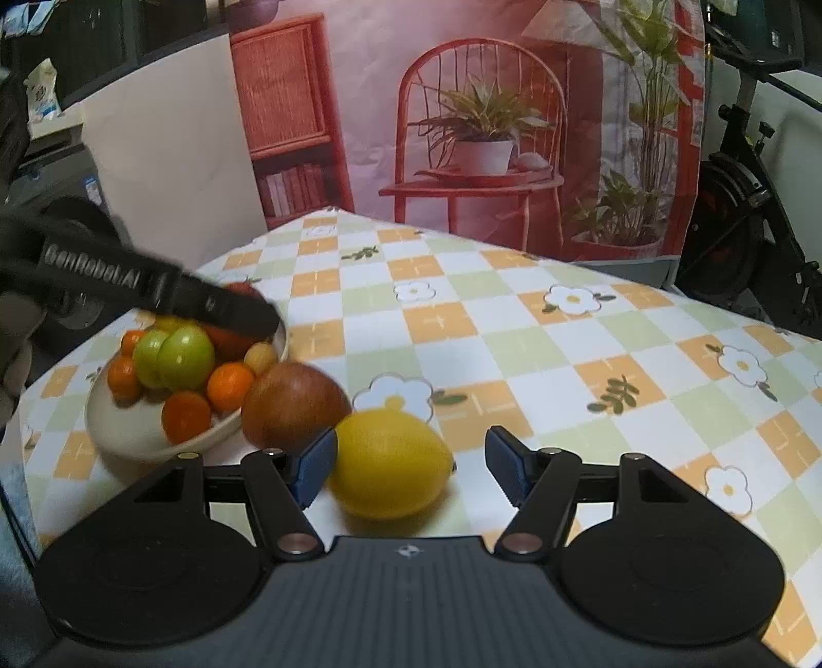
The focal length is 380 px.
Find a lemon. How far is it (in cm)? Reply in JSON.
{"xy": [388, 463], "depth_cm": 16.2}
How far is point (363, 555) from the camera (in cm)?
5.3
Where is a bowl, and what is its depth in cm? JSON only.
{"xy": [129, 427], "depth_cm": 24.0}
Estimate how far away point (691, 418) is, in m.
0.208
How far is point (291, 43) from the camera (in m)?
0.580
